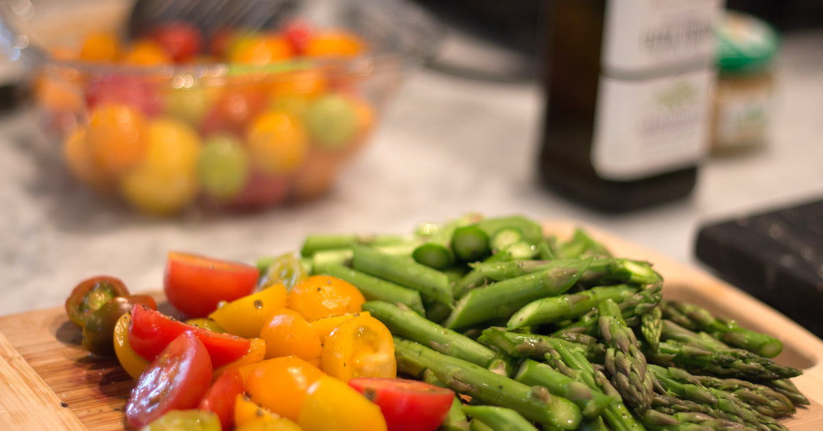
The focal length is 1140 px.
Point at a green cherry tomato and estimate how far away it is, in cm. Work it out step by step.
Pixel: (108, 323)
Endpoints: (84, 348), (137, 295)
Span in the image = sqrt((137 - 84)**2 + (348 - 295)**2) = 75 px
Actual span ~ 2.8 cm
Depth = focal length * actual span / span in the image = 1140 * 2.8 / 75 = 42.6 cm
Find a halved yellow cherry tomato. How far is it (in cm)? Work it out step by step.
Pixel: (250, 311)
Endpoints: (221, 325), (285, 294)
Span in the image = sqrt((285 - 221)**2 + (325 - 294)**2) = 71 px
Actual span ~ 2.7 cm
Depth = focal length * actual span / span in the image = 1140 * 2.7 / 71 = 43.4 cm
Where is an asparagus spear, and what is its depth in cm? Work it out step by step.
Pixel: (589, 277)
Endpoints: (472, 265), (662, 277)
Span in the image = sqrt((662 - 472)**2 + (277 - 265)**2) = 190 px
Actual span ~ 7.5 cm
Depth = focal length * actual span / span in the image = 1140 * 7.5 / 190 = 45.0 cm
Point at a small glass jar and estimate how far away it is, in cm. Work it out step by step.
Pixel: (742, 83)
Endpoints: (736, 151), (749, 16)
Span in the image = sqrt((749 - 736)**2 + (151 - 16)**2) = 136 px
Actual span ~ 7.9 cm
Depth = focal length * actual span / span in the image = 1140 * 7.9 / 136 = 66.2 cm
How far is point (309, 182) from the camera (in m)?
0.615
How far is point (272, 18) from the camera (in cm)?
66.5
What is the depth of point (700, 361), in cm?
43.6
